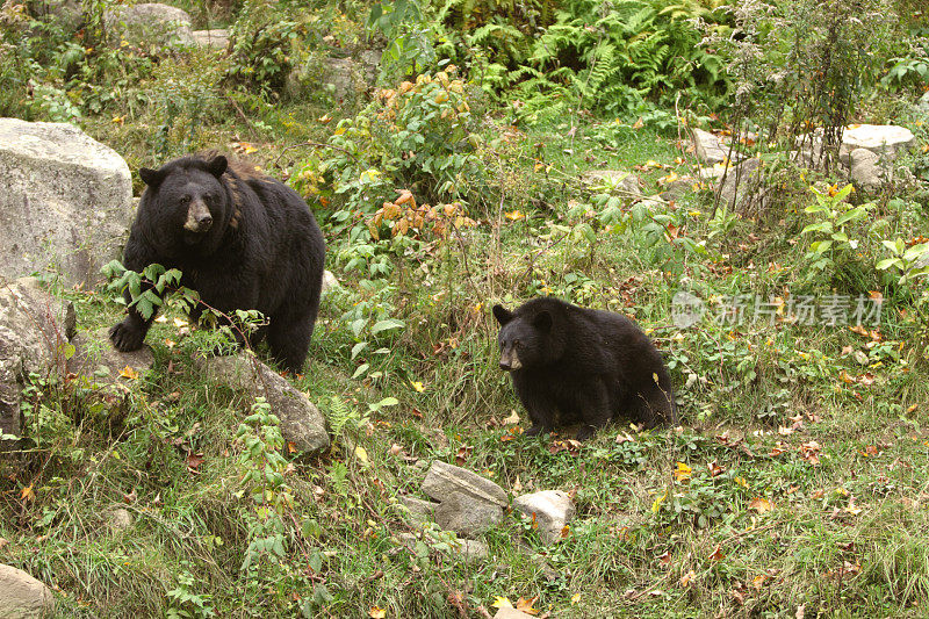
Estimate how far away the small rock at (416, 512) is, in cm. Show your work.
Edge pixels: (398, 498), (437, 507)
Physical size: about 24.5 cm
Size in pixels = sqrt((437 - 398)^2 + (507 - 498)^2) = 40 px
Focal length: about 1880 px
Depth = focal length * physical size / size in pixels = 1880 * 24.5 / 40 = 1151.5 cm
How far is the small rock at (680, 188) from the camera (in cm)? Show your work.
Edge pixels: (659, 194), (696, 180)
Physical size: about 40.4 cm
Size in pixels = sqrt((696 - 659)^2 + (194 - 180)^2) = 40 px
Depth = focal length * physical size / size in pixels = 1880 * 40.4 / 40 = 1898.8 cm
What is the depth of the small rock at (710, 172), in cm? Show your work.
Edge pixels: (699, 175), (724, 168)
Physical size: about 26.5 cm
Size in pixels = sqrt((724 - 699)^2 + (175 - 168)^2) = 26 px
Depth = focal length * physical size / size in pixels = 1880 * 26.5 / 26 = 1916.2 cm
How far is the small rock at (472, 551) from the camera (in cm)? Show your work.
Edge pixels: (455, 551), (489, 551)
Physical size: about 19.7 cm
Size in pixels = 489 - 455 = 34 px
Depth = focal length * physical size / size in pixels = 1880 * 19.7 / 34 = 1089.3 cm
